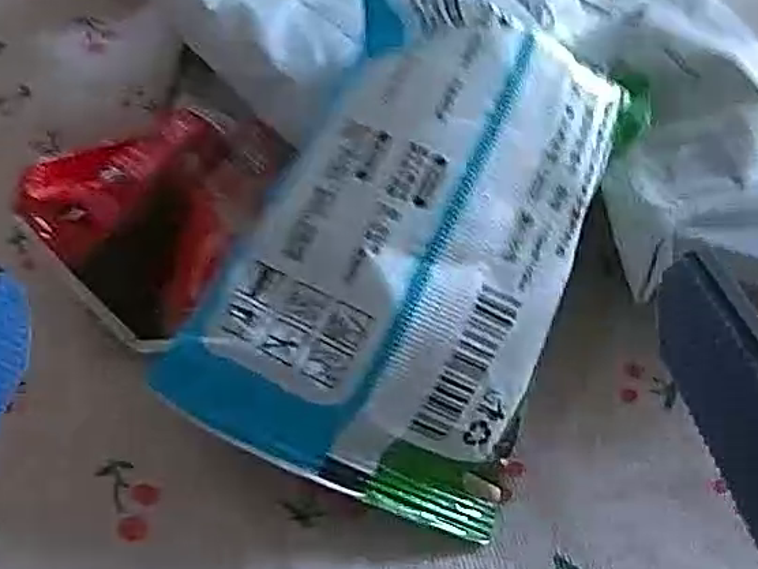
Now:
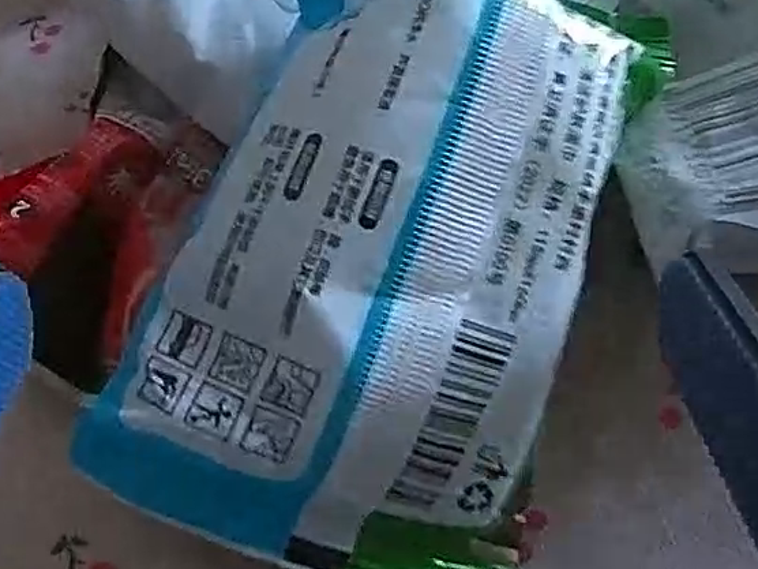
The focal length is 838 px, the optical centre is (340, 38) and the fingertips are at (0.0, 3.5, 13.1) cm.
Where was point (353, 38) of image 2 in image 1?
[417, 64]
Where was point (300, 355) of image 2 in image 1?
[358, 301]
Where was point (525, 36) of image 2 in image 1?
[547, 77]
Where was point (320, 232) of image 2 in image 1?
[382, 206]
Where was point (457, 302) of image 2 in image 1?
[481, 271]
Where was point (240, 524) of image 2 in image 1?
[287, 442]
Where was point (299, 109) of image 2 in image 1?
[370, 112]
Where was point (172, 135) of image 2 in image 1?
[238, 129]
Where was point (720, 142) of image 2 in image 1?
[684, 177]
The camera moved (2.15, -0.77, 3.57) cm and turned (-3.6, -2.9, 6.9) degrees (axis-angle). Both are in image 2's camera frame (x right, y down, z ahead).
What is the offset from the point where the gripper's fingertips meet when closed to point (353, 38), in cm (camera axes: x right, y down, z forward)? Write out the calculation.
Match in image 1: (417, 64)
Lens distortion: small
Corrected for the turn = (417, 64) rotated by (3.6, 2.9, -6.9) degrees = (459, -1)
Disparity in x = 459 − 353 = 106 px
Pixels from centre = 459 − 340 = 119 px
Depth = (focal length × move right − pixels from centre × move ahead) ÷ disparity = (838 × 2.15 − 119 × 3.57) ÷ 106 = (1801.7 − 424.83) ÷ 106 = 1376.87 ÷ 106 = 13.0 cm
Right of the camera = (x − centre x) × depth ÷ focal length = (353 − 340) × 13.0 ÷ 838 = 0.2 cm
Down from the camera = (y − centre y) × depth ÷ focal length = (38 − 38) × 13.0 ÷ 838 = 0.0 cm
From the fingertips = (right, down, depth) − fingertips = (0.2, 0.0, 13.0) − (0.0, 3.5, 13.1) = (0.2, -3.5, -0.1) cm
Between the fingers? no
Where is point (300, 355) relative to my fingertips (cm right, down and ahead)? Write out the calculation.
Match in image 1: (358, 301)
Lens distortion: large, but it has little effect on this depth
Corrected for the turn = (358, 301) rotated by (3.6, 2.9, -6.9) degrees = (428, 239)
Disparity in x = 428 − 300 = 128 px
Pixels from centre = 428 − 340 = 88 px
Depth = (focal length × move right − pixels from centre × move ahead) ÷ disparity = (838 × 2.15 − 88 × 3.57) ÷ 128 = (1801.7 − 314.16) ÷ 128 = 1487.54 ÷ 128 = 11.6 cm
Right of the camera ≈ -0.6 cm
Down from the camera ≈ 4.6 cm
From the fingertips = (right, down, depth) − fingertips = (-0.6, 4.6, 11.6) − (0.0, 3.5, 13.1) = (-0.6, 1.1, -1.5) cm
Between the fingers? yes
